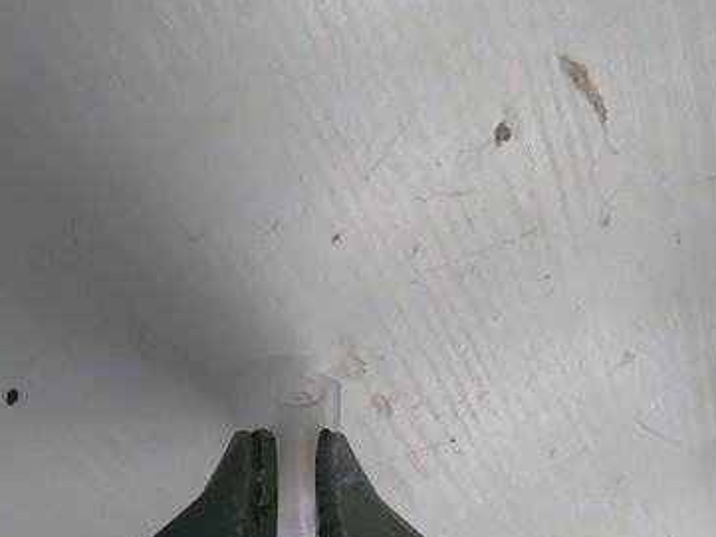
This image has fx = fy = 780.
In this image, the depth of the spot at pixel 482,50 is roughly 0.139 meters.
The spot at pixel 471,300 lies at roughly 0.159 meters from the camera.
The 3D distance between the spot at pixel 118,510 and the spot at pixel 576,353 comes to 0.105 meters.
